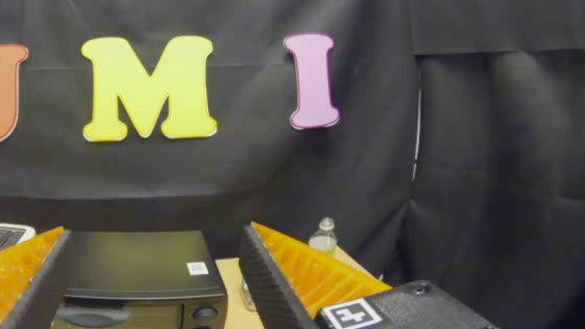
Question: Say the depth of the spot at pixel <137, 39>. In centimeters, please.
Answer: 71.8 centimeters

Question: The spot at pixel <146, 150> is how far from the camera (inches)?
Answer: 30.6 inches

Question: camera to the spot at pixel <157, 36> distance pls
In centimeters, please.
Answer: 74.0 centimeters

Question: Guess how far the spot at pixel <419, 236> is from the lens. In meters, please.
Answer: 1.099 meters

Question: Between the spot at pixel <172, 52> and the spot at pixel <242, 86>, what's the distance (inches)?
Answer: 8.4 inches

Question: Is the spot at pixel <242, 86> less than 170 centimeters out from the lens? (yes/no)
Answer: Yes

